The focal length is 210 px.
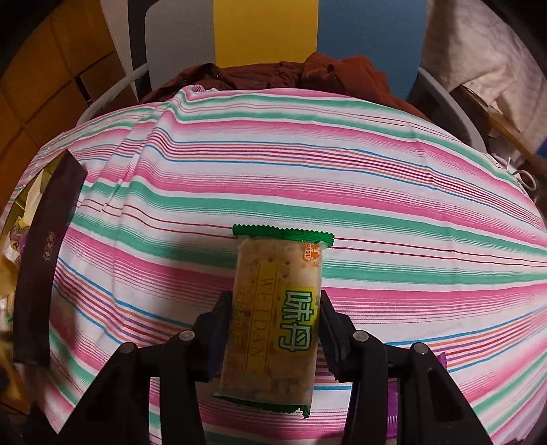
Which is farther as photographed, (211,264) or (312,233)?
(211,264)

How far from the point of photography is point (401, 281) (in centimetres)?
13.5

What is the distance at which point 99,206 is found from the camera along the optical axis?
0.171 meters

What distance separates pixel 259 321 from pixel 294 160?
0.147m

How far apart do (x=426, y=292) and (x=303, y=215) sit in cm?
11.9

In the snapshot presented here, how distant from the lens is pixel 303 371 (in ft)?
0.283

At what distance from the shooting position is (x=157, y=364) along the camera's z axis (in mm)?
64

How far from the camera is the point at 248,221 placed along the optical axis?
0.161m

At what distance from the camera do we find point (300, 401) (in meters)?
0.079

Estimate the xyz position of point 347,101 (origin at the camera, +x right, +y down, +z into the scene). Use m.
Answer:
(0.102, -0.186, 0.226)

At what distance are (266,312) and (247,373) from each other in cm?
3.3

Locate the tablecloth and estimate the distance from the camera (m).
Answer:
(308, 178), 0.177 m

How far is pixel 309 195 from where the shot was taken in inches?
6.66

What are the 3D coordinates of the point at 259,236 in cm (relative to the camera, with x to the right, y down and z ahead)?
(-0.7, -0.2, 12.2)

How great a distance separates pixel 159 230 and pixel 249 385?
13.9 cm

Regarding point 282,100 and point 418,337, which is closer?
point 418,337

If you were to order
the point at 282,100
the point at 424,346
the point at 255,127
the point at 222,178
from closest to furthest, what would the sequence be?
the point at 424,346 < the point at 222,178 < the point at 255,127 < the point at 282,100

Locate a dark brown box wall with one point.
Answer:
(48, 267)

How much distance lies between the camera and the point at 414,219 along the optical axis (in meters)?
0.157

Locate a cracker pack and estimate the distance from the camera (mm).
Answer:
[277, 308], 101 mm
